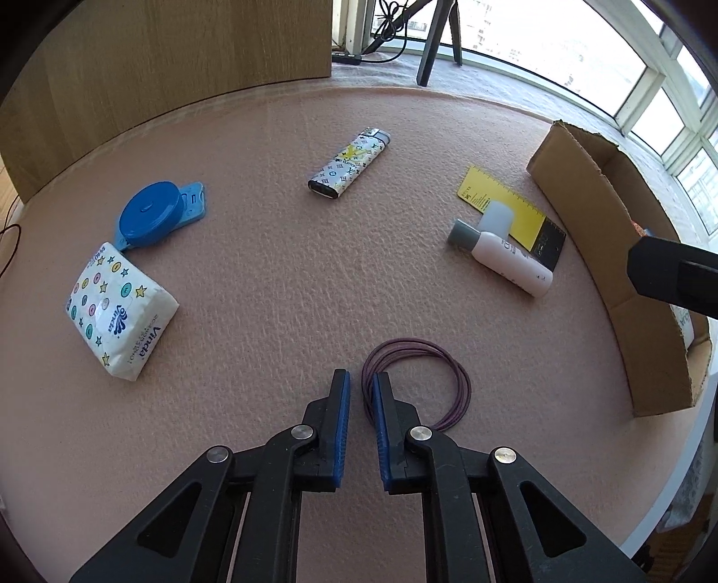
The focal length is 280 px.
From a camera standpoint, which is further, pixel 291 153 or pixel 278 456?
pixel 291 153

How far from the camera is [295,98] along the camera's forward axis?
0.216 metres

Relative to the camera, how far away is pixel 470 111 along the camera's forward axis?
238mm

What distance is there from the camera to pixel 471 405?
12.7cm

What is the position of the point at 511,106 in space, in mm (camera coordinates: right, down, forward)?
(209, -276, 265)

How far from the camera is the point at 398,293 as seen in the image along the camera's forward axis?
146mm

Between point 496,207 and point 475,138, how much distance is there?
11.0 cm

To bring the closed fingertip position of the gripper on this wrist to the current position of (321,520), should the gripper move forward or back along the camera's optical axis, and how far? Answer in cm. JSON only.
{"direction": "back", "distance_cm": 3.0}

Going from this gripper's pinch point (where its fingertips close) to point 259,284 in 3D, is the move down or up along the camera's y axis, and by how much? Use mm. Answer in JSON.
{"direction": "up", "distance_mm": 46}

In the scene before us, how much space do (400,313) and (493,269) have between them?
6.5cm

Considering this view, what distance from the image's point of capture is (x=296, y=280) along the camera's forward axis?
144 millimetres

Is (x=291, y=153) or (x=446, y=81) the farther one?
(x=446, y=81)

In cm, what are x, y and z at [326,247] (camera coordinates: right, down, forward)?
(-1.9, -3.3, 15.3)

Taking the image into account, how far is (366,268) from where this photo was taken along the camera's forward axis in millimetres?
150

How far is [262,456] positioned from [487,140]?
29.9cm

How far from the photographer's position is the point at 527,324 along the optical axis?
0.483 ft

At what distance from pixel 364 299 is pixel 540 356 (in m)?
0.112

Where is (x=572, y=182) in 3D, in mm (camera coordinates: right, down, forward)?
(170, -100, 156)

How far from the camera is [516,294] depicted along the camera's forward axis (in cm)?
15.4

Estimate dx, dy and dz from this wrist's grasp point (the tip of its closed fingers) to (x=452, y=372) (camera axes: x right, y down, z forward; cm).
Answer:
(4.7, -0.1, 0.2)

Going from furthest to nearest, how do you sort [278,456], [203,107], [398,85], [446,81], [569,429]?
[446,81] > [398,85] > [203,107] > [569,429] > [278,456]

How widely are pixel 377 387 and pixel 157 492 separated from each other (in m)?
0.135

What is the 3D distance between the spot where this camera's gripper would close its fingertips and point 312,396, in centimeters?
2.5

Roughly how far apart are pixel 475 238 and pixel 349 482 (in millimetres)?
147

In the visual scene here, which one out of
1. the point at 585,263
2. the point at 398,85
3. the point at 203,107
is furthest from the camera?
the point at 398,85

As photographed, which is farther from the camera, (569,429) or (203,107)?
(203,107)

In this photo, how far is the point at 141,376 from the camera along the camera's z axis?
11.5 centimetres
